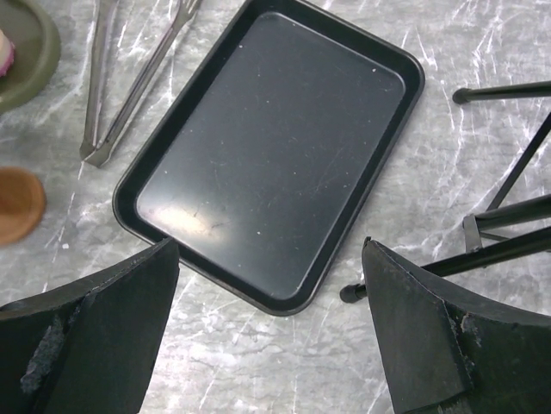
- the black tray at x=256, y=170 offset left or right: left 2.5cm
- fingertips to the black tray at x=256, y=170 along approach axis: 20.2cm
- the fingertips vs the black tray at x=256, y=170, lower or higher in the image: lower
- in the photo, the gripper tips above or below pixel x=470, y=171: below
